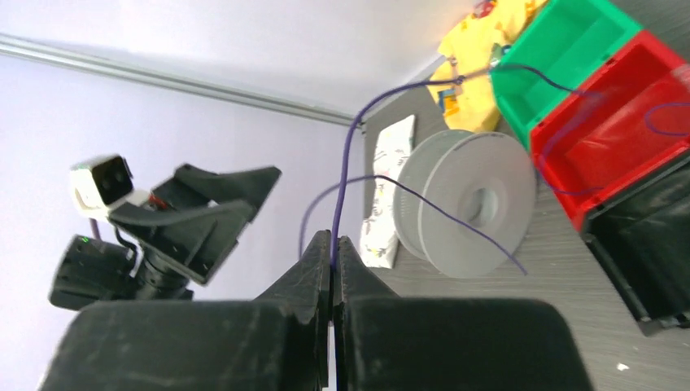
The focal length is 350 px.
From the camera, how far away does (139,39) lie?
0.724 meters

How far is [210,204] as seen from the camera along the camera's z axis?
0.376 m

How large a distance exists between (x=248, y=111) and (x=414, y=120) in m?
0.444

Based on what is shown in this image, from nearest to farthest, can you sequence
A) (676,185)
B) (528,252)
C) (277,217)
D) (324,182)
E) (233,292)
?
(676,185) < (528,252) < (233,292) < (277,217) < (324,182)

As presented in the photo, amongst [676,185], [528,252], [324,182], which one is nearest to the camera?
[676,185]

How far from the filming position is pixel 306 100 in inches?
38.32

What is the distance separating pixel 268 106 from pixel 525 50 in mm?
656

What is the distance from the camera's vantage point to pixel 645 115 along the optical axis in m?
0.390

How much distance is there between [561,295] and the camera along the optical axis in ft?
1.506

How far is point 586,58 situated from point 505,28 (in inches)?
5.09

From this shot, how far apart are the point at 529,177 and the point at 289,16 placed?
496 millimetres

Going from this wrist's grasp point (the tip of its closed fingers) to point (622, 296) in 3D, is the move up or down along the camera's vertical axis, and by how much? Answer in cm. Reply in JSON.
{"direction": "down", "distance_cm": 8.3}

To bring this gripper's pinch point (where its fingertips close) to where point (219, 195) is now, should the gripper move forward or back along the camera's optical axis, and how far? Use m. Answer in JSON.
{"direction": "forward", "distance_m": 0.226}

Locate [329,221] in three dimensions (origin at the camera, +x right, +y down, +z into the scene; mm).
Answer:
(-33, 63, 999)

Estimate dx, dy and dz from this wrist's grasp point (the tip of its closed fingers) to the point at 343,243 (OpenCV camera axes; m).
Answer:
(0.004, -0.002, -0.020)

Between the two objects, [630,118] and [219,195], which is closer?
[219,195]

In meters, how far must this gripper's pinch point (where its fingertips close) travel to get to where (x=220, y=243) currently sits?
0.189

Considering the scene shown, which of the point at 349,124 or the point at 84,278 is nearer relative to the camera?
the point at 84,278

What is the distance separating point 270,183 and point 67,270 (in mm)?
211

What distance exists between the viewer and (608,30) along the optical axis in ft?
1.424

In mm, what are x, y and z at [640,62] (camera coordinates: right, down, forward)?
(307, -141, 356)

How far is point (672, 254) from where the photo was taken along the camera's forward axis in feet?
1.176

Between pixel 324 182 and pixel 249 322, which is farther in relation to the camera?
pixel 324 182

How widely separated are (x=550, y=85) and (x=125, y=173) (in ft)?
1.811

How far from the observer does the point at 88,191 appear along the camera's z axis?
31.5 centimetres

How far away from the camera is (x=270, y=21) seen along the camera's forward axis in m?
0.659

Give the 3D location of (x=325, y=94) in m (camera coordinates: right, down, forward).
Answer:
(-0.042, -0.278, 0.935)
